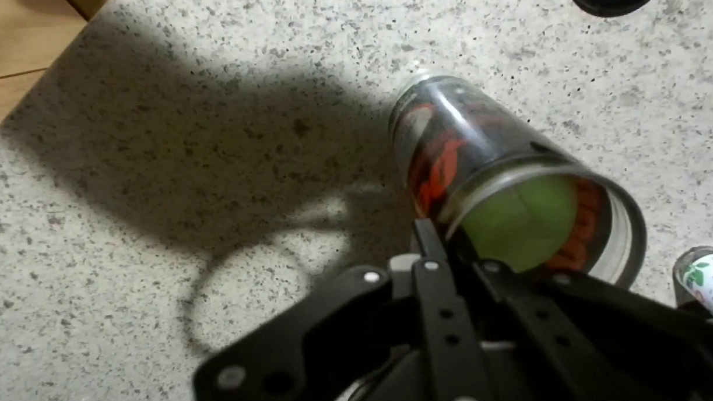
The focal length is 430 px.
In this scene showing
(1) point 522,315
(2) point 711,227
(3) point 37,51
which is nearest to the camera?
(1) point 522,315

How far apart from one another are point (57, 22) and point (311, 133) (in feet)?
3.047

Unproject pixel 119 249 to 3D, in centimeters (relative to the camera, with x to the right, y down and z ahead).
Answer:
(-22.9, 4.7, 41.4)

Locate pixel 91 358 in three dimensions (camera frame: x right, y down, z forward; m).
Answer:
(-0.289, 0.172, 0.469)

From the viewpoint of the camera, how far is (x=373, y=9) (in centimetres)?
32.1

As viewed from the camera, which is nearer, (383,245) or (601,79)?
(601,79)

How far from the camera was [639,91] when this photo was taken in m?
0.341

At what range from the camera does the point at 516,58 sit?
33.3cm

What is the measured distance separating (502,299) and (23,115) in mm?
420

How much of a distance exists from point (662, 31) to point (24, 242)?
0.582 meters

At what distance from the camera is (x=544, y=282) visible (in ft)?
0.396

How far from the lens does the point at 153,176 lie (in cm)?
38.3

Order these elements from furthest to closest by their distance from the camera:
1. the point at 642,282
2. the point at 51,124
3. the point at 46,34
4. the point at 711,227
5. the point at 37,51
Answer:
the point at 46,34 → the point at 37,51 → the point at 642,282 → the point at 711,227 → the point at 51,124

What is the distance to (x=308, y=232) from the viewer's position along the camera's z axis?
0.403m

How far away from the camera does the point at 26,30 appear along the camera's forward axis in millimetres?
859

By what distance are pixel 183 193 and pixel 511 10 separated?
0.313 metres

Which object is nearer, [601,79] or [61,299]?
[601,79]

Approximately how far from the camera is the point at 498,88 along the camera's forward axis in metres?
0.343

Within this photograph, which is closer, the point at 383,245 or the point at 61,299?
the point at 383,245

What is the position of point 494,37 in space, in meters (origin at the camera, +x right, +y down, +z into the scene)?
(0.105, -0.125, 0.327)

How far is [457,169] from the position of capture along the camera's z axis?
0.172 metres

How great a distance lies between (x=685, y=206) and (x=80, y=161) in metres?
0.539

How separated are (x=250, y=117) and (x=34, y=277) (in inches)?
11.16
